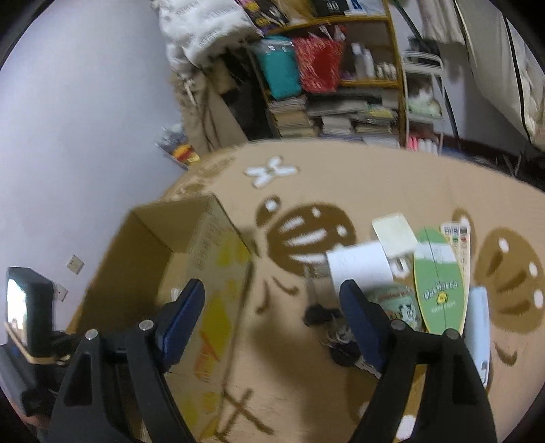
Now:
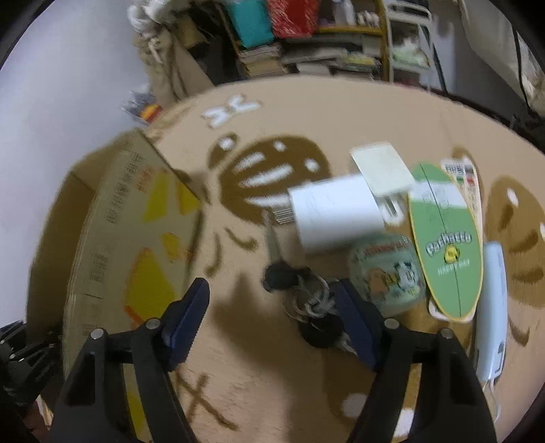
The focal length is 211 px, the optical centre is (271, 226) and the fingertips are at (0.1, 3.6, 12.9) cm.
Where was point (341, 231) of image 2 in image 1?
[363, 283]
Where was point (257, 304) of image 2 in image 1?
[297, 335]
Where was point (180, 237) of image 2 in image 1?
[238, 282]
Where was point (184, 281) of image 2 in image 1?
[237, 316]
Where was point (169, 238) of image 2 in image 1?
[231, 282]
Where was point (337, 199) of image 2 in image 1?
[360, 259]
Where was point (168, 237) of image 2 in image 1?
[230, 282]
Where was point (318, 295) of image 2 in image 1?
[344, 328]
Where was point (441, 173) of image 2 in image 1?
[440, 236]
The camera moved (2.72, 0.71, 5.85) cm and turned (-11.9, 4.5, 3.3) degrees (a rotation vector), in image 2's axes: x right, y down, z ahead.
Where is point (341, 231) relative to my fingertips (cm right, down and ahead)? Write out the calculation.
Match in image 1: (363, 283)
Lens distortion: small
Corrected for the turn = (363, 283) rotated by (11.9, -4.5, -3.3) degrees = (343, 232)
Disparity in x = 343 - 341 = 2 px, too small to triangulate
Estimated depth ≈ 13.7 cm
Right of the camera ≈ 4.7 cm
Down from the camera ≈ 0.3 cm
Offset = (right, down, depth) - fingertips = (4.7, 0.3, 13.7) - (0.1, 3.6, 12.9) = (4.6, -3.3, 0.8) cm
Between the fingers? no
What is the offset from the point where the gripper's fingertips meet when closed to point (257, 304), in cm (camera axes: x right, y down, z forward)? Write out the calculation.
Match in image 1: (297, 335)
Lens distortion: too large to triangulate
Estimated depth ≈ 15.3 cm
Right of the camera ≈ -1.1 cm
Down from the camera ≈ 6.0 cm
Offset = (right, down, depth) - fingertips = (-1.1, 6.0, 15.3) - (0.1, 3.6, 12.9) = (-1.2, 2.4, 2.4) cm
Between the fingers? no
